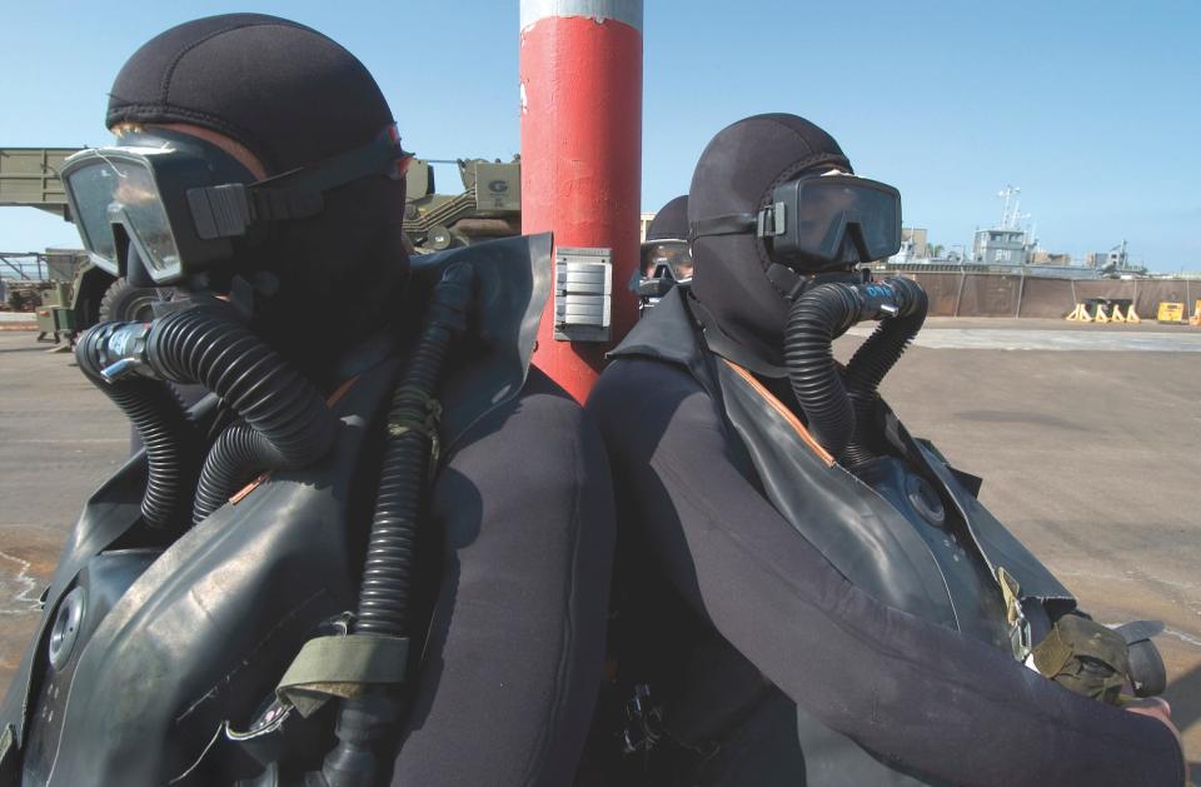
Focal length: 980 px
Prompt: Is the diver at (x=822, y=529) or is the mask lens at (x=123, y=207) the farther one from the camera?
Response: diver

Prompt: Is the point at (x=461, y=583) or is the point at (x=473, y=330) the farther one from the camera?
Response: point at (x=473, y=330)

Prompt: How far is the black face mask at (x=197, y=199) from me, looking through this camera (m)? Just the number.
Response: 0.700

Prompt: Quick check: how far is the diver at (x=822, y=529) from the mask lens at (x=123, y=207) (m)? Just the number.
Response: 0.659

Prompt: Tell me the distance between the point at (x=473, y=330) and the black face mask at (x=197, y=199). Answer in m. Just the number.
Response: 0.246

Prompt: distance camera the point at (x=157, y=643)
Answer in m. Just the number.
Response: 0.677

